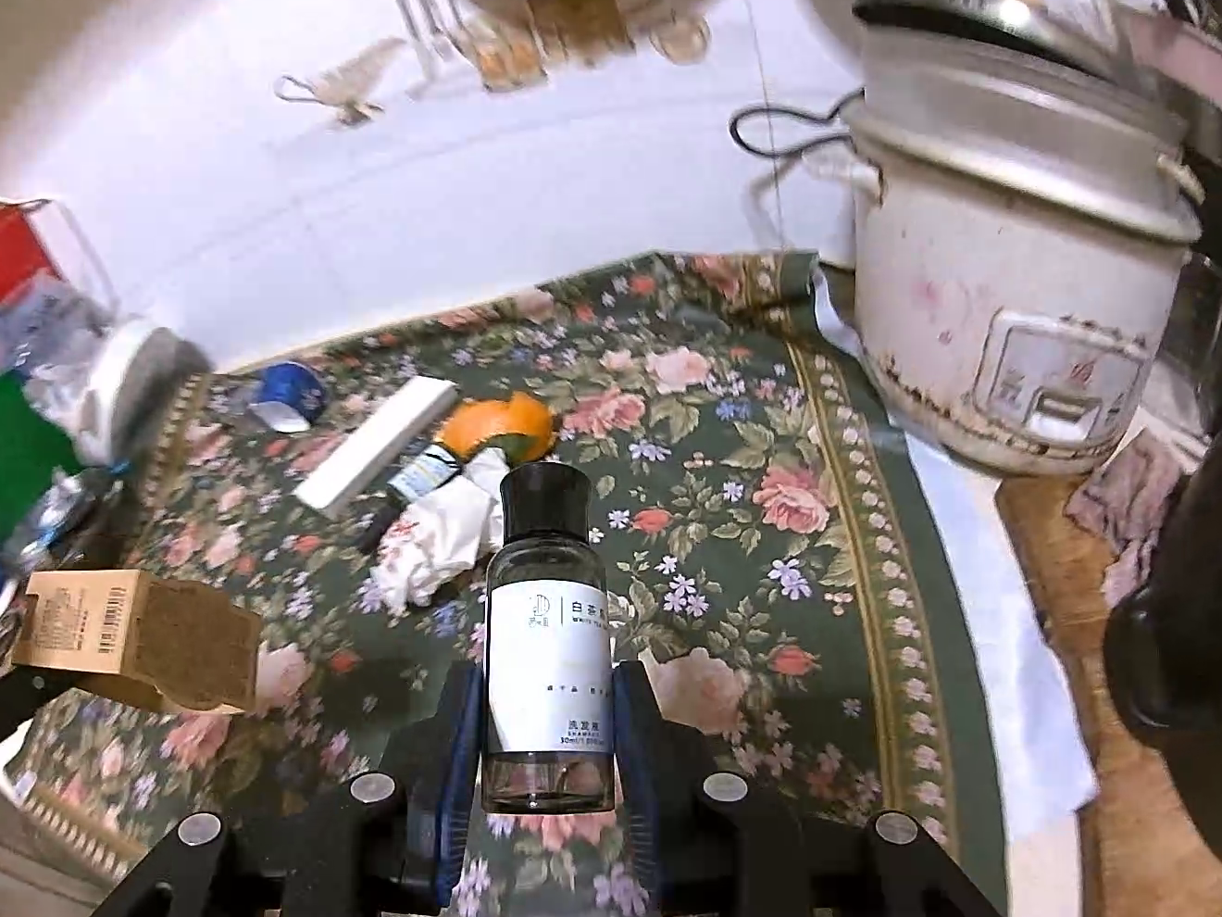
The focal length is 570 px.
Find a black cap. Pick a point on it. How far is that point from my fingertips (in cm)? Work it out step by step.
Where the fingertips would meet: at (545, 695), depth ~ 12.9 cm
Black cap: at (547, 497), depth ~ 12.7 cm
Forward = object depth - fingertip depth = 12.7 - 12.9 = -0.2 cm
Right of the fingertips ~ 0.1 cm
Down from the fingertips ~ -4.6 cm
Straight-line distance = sqrt(forward**2 + right**2 + down**2) = sqrt((-0.2)**2 + 0.1**2 + (-4.6)**2) = 4.6 cm
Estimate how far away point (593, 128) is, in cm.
37.1
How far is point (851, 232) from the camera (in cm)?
39.1
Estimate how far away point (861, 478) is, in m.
0.316
